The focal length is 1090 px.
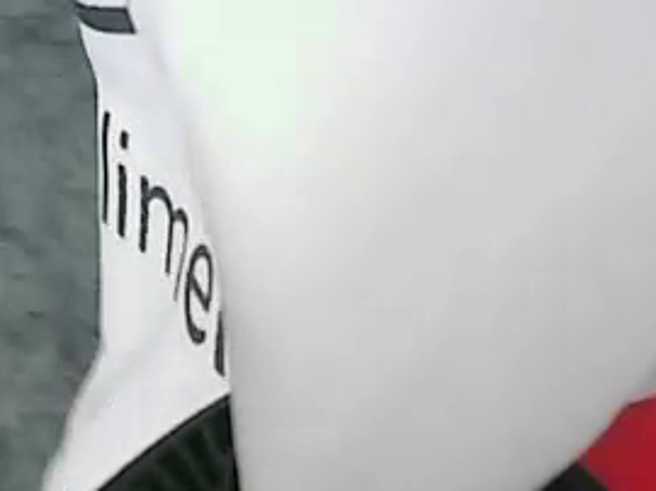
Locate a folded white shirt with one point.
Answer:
(560, 64)

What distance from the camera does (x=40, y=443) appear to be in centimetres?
26.8

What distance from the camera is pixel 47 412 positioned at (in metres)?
0.267

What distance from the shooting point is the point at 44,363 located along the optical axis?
26.6cm

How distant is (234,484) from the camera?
114 mm

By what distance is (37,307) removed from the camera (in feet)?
0.866

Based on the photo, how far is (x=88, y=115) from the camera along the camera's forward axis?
258mm

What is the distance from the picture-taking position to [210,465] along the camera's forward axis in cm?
11.2
